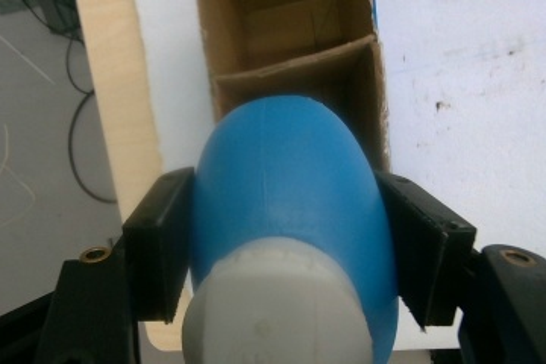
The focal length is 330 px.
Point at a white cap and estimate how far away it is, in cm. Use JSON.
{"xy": [269, 293], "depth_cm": 5.8}
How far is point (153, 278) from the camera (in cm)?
7.4
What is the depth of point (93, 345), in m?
0.049
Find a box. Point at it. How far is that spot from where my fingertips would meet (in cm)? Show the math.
Where the fingertips would meet: pixel (277, 204), depth ≈ 11.4 cm
Box: pixel (287, 47), depth ≈ 34.4 cm
Forward = object depth - fingertip depth = 34.4 - 11.4 = 23.0 cm
Right of the fingertips ≈ 3.1 cm
Down from the fingertips ≈ -14.8 cm
Straight-line distance = √(forward² + right² + down²) = √(23.0² + 3.1² + (-14.8)²) = 27.5 cm
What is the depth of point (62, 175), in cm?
120.7
